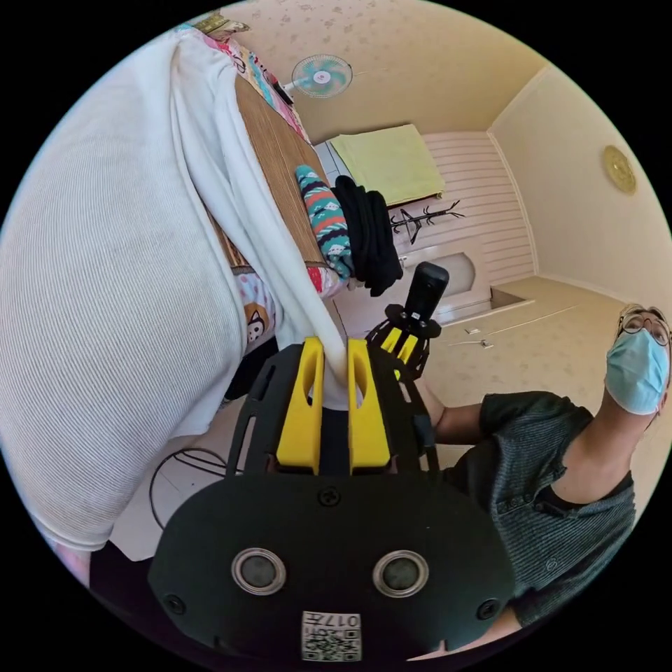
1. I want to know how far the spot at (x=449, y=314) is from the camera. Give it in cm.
I'd say 256 cm.
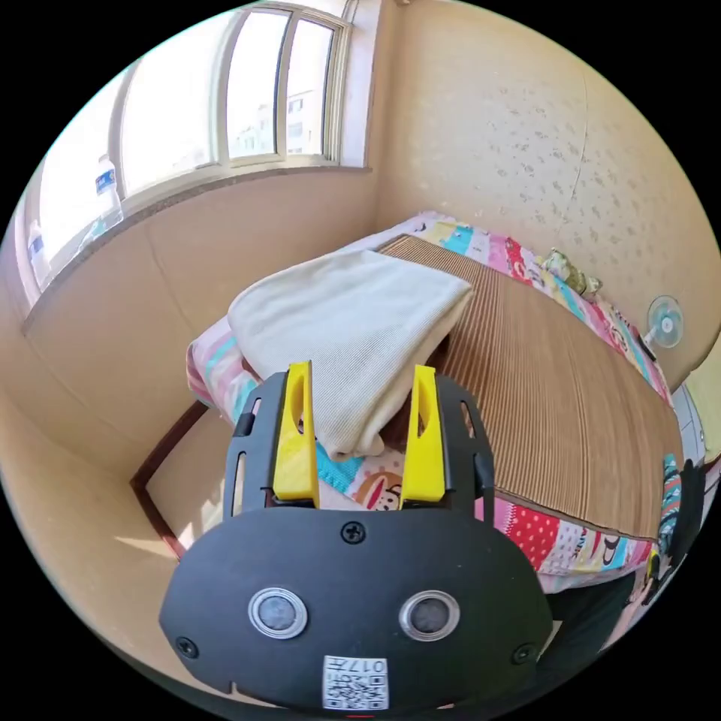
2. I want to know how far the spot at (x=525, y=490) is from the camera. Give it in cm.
I'd say 28 cm.
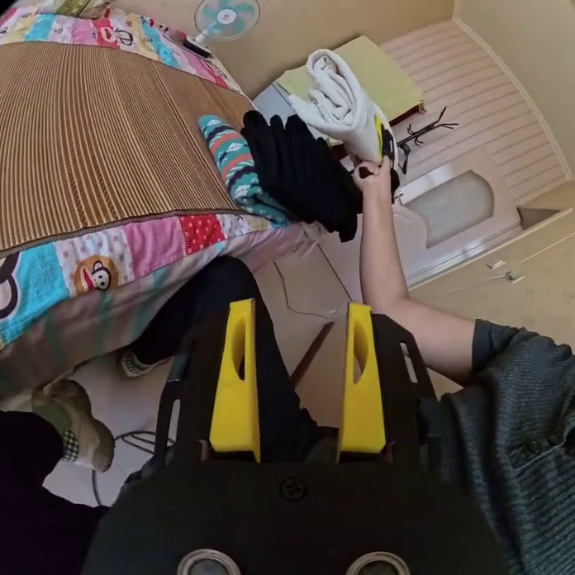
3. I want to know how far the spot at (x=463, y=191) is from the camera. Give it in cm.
I'd say 191 cm.
